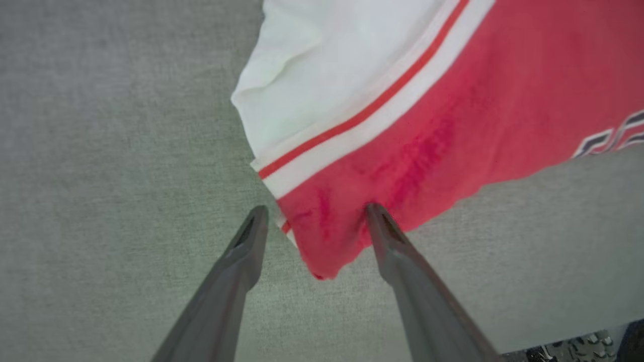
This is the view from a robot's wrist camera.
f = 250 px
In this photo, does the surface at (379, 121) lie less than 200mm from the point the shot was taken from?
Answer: yes
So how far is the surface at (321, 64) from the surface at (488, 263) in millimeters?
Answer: roughly 152mm
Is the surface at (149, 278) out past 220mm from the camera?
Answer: no
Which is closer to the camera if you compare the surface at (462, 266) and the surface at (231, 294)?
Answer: the surface at (231, 294)
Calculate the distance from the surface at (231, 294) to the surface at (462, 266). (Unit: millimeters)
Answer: roughly 139mm
